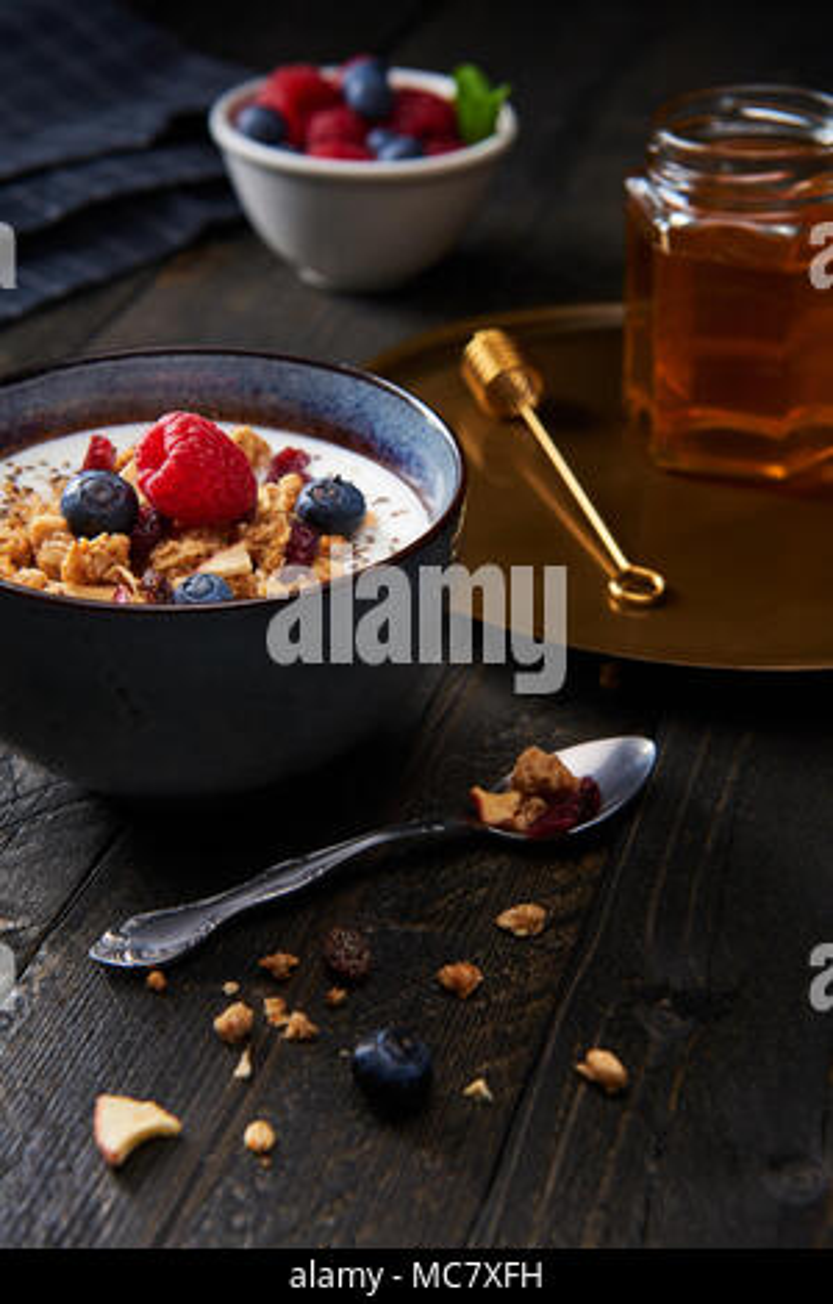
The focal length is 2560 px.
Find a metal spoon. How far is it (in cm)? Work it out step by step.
Position in the image: (317, 867)
Opposite edges: (90, 955), (651, 756)
Apparent span = √((651 − 90)² + (955 − 756)²) = 595 px
True span ≈ 11.8 cm
Distance = focal length × true span ÷ apparent span = 2560 × 11.8 ÷ 595 = 50.8 cm
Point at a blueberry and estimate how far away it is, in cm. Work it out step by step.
Position in the image: (392, 1069)
Opposite edges: (370, 1033), (415, 1108)
Apparent span = √((415 − 370)² + (1108 − 1033)²) = 87 px
True span ≈ 1.6 cm
Distance = focal length × true span ÷ apparent span = 2560 × 1.6 ÷ 87 = 47.1 cm
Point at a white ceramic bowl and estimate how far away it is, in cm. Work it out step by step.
Position in the image: (356, 198)
Opposite edges: (237, 192), (481, 201)
Apparent span = √((481 − 237)² + (201 − 192)²) = 244 px
True span ≈ 7.3 cm
Distance = focal length × true span ÷ apparent span = 2560 × 7.3 ÷ 244 = 76.6 cm
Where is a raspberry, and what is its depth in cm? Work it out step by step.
Position in the image: (195, 473)
Opposite edges: (145, 436), (245, 511)
Apparent span = √((245 − 145)² + (511 − 436)²) = 125 px
True span ≈ 2.6 cm
Distance = focal length × true span ÷ apparent span = 2560 × 2.6 ÷ 125 = 53.2 cm
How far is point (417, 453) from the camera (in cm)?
56.0
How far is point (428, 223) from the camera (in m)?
0.777
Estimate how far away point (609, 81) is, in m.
0.983
